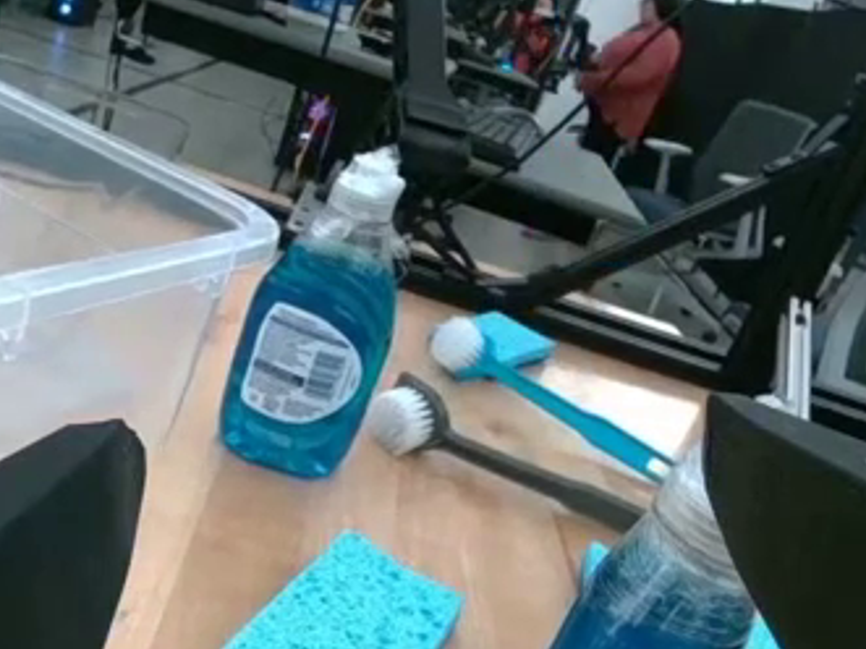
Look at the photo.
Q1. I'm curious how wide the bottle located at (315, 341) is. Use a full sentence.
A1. The bottle located at (315, 341) has a width of 6.6 cm.

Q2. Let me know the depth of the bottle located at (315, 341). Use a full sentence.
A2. From the viewpoint of this photo, the bottle located at (315, 341) is 40.8 cm away.

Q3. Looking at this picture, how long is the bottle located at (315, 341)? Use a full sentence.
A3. Judging from the image, the bottle located at (315, 341) is about 16.6 cm long.

